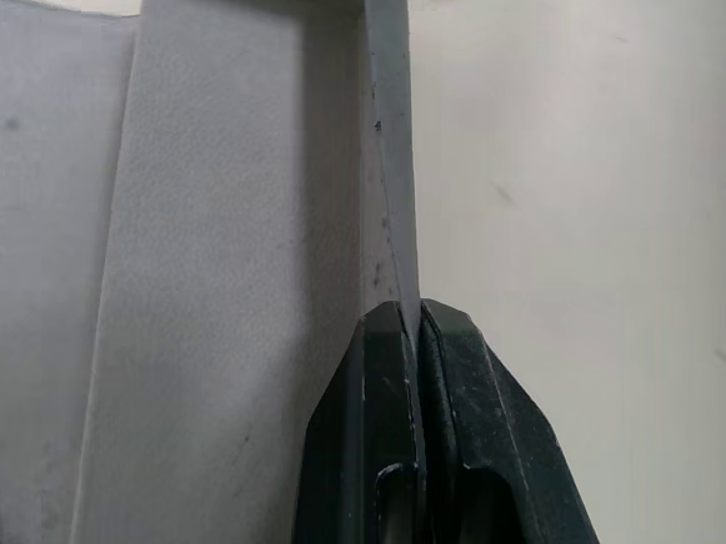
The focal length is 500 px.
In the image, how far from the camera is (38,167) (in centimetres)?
10.7

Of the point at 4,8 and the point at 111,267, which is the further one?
the point at 4,8

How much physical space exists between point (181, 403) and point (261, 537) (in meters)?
0.027

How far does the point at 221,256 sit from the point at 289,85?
49 mm

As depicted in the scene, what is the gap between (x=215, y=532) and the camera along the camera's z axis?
0.084m

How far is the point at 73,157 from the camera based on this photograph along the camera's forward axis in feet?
0.352

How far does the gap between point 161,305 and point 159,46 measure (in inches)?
2.61

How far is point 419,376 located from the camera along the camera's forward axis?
7.3 centimetres

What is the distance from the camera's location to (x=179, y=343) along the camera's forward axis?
0.300 ft

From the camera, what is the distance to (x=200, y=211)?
3.95 inches

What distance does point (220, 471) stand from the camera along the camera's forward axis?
0.294ft

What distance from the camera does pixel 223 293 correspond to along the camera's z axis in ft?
0.320

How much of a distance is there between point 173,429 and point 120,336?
0.020 meters

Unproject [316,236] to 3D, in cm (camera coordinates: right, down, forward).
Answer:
(-1.0, -0.8, 11.2)

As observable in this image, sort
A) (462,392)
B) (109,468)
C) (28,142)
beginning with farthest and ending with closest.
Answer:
(28,142), (109,468), (462,392)

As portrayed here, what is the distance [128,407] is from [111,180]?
5.2cm

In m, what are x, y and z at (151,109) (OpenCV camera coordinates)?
(-0.050, -0.039, 0.116)

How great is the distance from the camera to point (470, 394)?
65 millimetres

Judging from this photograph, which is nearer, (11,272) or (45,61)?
(11,272)

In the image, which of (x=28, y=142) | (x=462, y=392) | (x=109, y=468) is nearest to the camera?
(x=462, y=392)

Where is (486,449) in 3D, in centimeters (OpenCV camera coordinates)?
(1.5, 2.2, 5.9)

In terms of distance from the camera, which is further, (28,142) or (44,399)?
(28,142)

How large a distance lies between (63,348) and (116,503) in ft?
0.101
